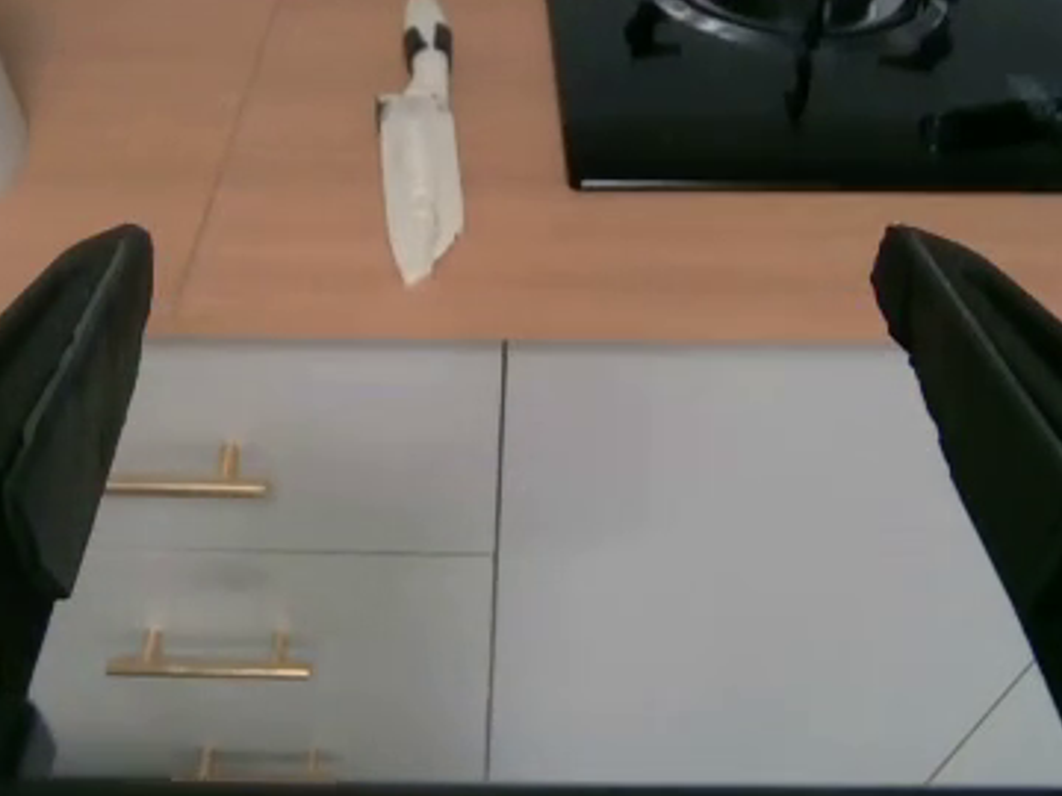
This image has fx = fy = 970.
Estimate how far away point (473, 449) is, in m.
0.538
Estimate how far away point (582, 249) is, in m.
0.481
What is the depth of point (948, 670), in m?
0.774
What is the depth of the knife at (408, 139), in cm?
53.7
